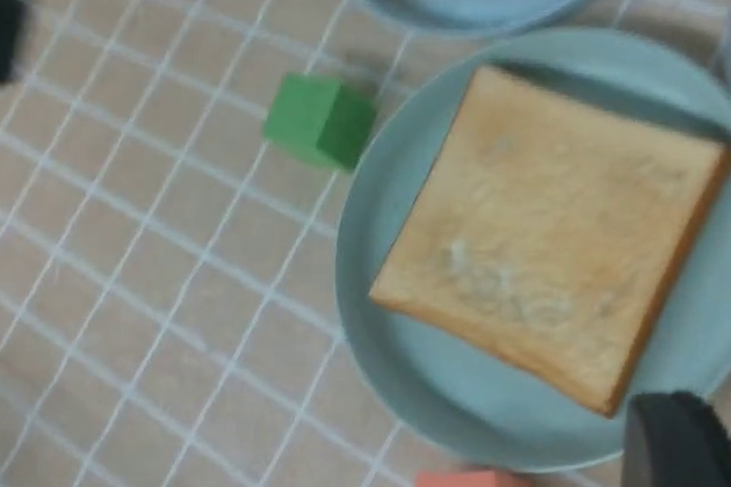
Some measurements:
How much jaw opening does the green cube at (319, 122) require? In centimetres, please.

4.8 cm.

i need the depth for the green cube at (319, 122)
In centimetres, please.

48.2 cm.

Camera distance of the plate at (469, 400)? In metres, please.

0.435 m.

